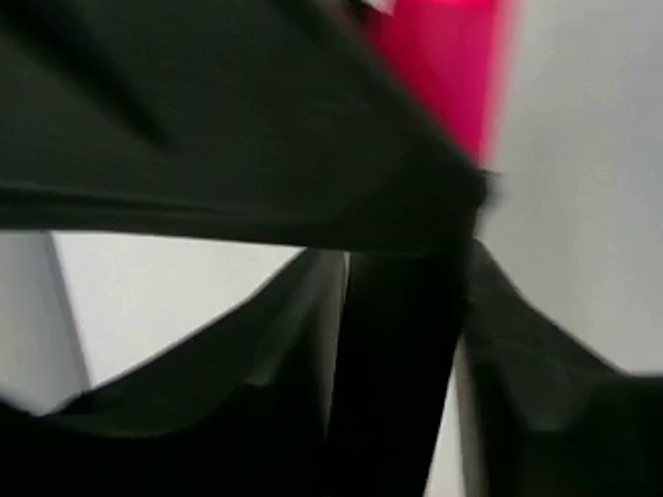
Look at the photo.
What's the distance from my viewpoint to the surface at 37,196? roughly 90 mm
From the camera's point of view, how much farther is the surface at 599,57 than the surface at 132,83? roughly 266 mm
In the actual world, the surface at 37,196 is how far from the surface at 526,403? roughly 56 mm
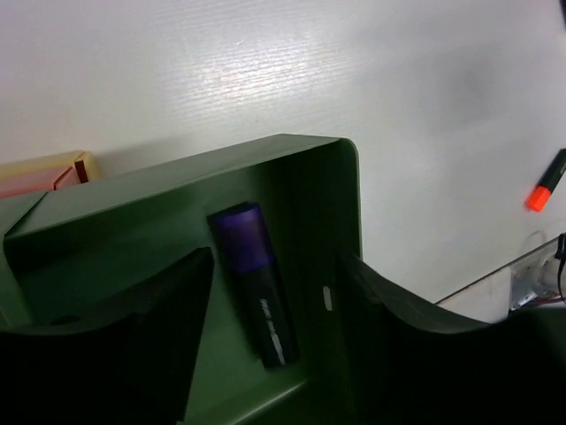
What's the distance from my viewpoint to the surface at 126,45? roughly 271 mm
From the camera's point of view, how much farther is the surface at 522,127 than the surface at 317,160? roughly 321 mm
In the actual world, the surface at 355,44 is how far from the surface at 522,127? roughly 298 mm
